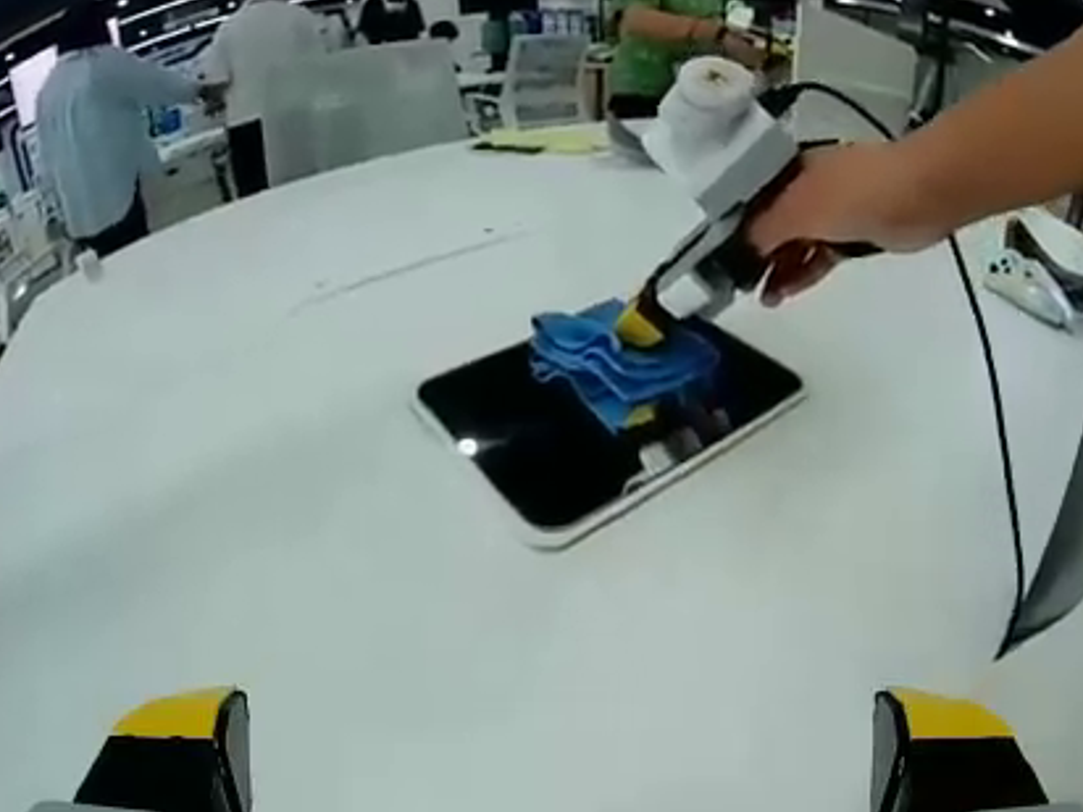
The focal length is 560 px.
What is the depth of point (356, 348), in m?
0.431
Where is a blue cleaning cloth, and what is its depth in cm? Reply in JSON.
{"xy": [621, 377], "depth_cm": 35.3}
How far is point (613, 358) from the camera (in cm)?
36.0
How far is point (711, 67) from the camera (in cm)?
22.4
